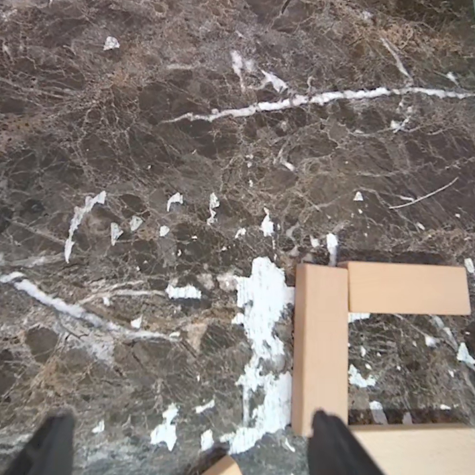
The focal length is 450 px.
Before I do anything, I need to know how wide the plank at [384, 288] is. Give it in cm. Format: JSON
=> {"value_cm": 2.8}
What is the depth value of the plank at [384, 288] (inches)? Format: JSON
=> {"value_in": 11.0}
